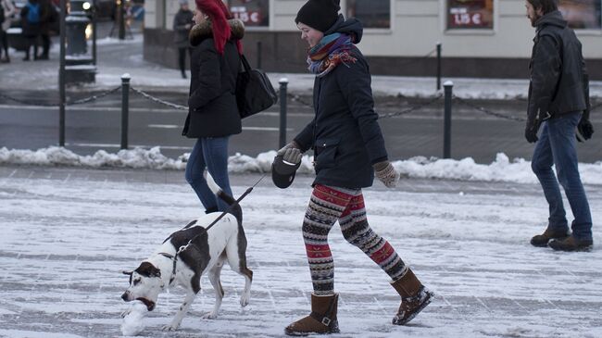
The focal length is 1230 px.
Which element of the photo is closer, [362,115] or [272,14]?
[362,115]

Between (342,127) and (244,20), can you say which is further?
(244,20)

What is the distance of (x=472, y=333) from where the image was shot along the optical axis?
6582mm

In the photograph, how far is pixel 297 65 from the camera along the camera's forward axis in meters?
27.8

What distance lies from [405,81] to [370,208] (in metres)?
15.8

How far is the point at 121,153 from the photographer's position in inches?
533

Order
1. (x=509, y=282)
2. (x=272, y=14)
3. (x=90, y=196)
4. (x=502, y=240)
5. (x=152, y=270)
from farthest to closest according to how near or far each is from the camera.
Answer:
1. (x=272, y=14)
2. (x=90, y=196)
3. (x=502, y=240)
4. (x=509, y=282)
5. (x=152, y=270)

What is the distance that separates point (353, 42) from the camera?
21.3 ft

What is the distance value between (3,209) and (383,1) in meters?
18.1

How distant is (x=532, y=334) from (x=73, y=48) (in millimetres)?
19796

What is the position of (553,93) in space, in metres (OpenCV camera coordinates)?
(1.79, -0.53, 8.71)

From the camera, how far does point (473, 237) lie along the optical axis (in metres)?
9.53

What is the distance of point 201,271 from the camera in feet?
21.2

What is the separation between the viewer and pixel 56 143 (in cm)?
1588

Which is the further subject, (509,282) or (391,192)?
(391,192)

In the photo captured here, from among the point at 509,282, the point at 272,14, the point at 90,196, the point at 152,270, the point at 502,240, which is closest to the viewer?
the point at 152,270

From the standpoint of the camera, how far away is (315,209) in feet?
21.1

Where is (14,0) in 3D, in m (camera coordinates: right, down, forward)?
(-9.14, -5.37, 39.06)

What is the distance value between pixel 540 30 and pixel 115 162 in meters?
5.97

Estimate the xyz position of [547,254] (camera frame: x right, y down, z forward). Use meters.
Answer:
(1.79, 0.62, 8.90)

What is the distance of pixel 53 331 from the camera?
21.2 feet

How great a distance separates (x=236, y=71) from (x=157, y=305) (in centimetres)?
192

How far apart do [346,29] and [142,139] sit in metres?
10.5
